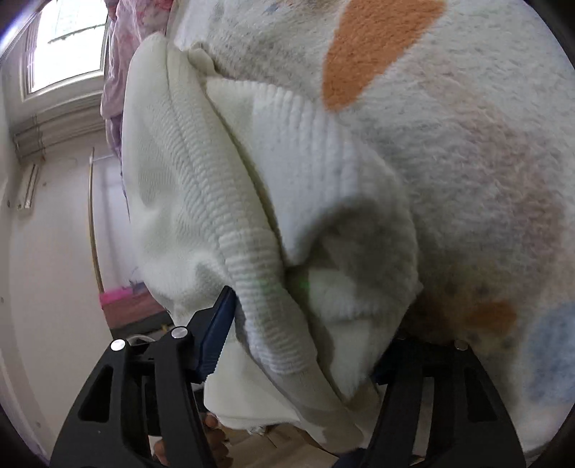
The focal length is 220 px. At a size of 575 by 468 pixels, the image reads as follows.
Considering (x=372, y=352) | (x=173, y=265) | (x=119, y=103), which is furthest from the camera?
(x=119, y=103)

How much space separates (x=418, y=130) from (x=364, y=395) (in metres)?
0.104

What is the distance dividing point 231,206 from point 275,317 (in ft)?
0.151

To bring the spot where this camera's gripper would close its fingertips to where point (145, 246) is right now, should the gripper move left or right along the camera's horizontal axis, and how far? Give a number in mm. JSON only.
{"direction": "left", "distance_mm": 138}

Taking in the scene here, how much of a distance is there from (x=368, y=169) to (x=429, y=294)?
50 millimetres

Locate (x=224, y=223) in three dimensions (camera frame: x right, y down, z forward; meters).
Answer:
(-0.024, -0.004, 0.083)

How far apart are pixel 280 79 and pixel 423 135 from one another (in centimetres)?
6.2

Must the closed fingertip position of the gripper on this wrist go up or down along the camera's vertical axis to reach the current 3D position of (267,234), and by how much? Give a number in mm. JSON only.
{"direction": "up", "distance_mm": 36}

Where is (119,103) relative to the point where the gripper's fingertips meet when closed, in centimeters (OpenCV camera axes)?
(-50.4, -42.6, 30.8)

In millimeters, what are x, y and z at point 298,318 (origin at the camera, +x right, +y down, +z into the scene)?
(5, 34, 84)

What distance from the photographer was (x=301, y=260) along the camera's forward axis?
82 mm

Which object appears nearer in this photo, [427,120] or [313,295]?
[427,120]

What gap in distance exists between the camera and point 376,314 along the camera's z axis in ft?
0.222

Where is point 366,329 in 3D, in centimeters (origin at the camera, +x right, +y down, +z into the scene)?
(2.8, 3.4, 7.0)

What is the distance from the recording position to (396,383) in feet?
0.171

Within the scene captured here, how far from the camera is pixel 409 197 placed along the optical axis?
57mm

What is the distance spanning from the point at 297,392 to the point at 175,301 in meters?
0.126

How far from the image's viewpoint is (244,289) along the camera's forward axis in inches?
3.22

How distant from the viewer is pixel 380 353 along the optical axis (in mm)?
66

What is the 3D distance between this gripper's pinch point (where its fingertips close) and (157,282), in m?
0.124

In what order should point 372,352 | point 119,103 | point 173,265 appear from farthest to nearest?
point 119,103 > point 173,265 > point 372,352

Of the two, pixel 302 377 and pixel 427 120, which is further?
pixel 302 377

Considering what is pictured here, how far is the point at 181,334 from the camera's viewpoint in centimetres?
7.5

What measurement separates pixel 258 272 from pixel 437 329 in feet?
0.248

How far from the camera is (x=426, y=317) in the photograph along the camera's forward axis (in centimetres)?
6.9

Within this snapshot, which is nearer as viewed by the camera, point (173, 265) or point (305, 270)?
point (305, 270)

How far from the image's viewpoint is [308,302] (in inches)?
3.26
